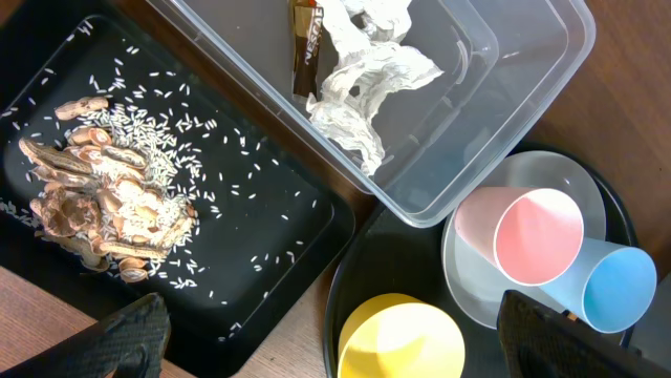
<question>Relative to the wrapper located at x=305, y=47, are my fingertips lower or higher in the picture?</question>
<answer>Lower</answer>
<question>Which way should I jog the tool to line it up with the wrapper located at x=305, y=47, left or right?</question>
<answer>Left</answer>
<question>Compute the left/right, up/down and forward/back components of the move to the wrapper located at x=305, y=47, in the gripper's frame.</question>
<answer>0.9 inches left, 2.2 inches up and 7.9 inches forward</answer>
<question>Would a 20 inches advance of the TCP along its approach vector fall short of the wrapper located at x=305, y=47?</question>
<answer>No</answer>
